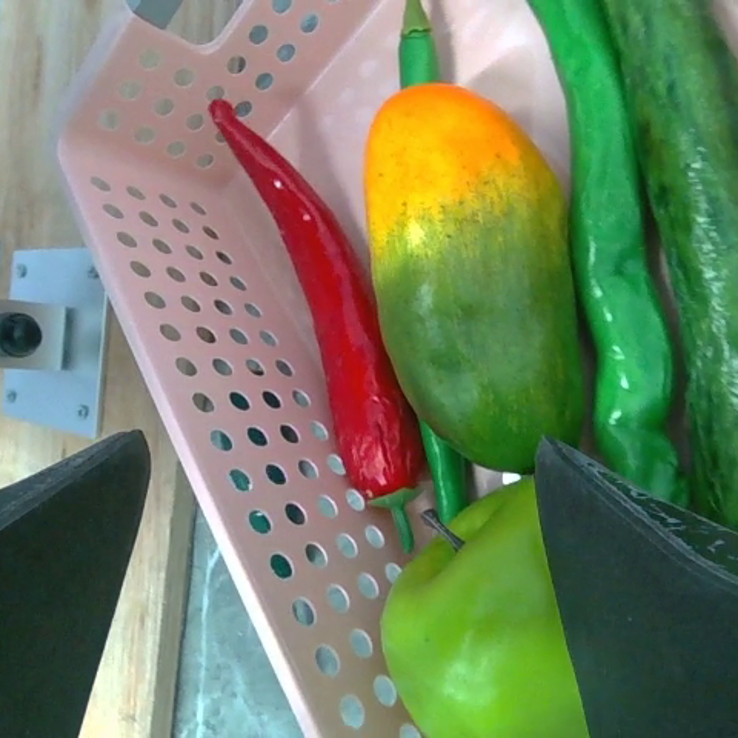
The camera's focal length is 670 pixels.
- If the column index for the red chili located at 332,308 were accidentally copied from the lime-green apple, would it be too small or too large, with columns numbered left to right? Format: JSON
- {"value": "too large"}
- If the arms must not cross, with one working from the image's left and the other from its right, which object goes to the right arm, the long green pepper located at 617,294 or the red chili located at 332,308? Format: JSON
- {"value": "the long green pepper"}
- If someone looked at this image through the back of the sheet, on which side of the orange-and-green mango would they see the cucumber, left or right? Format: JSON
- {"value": "left"}
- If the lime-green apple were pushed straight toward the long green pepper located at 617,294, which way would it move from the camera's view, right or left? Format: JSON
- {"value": "right"}
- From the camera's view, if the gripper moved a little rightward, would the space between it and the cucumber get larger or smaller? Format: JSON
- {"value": "smaller"}
